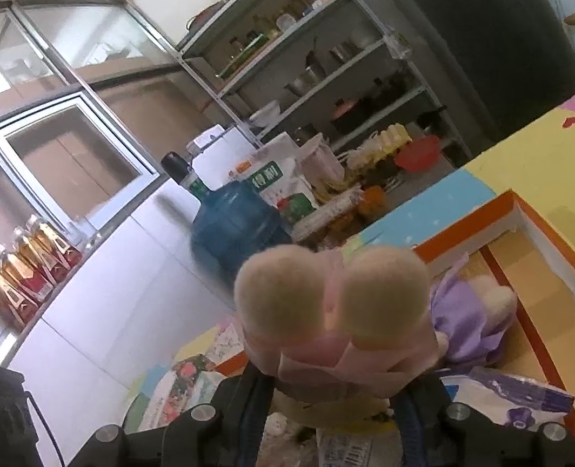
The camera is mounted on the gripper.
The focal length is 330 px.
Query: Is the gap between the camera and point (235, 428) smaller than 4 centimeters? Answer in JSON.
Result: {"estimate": false}
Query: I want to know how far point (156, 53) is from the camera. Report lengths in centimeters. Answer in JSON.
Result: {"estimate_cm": 192.2}
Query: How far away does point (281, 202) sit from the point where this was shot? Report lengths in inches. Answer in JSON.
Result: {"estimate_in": 50.6}
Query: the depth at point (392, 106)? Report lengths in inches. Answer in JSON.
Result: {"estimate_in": 68.1}
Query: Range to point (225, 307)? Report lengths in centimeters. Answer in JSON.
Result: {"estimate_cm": 105.3}
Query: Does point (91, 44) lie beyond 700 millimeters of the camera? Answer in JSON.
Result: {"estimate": true}
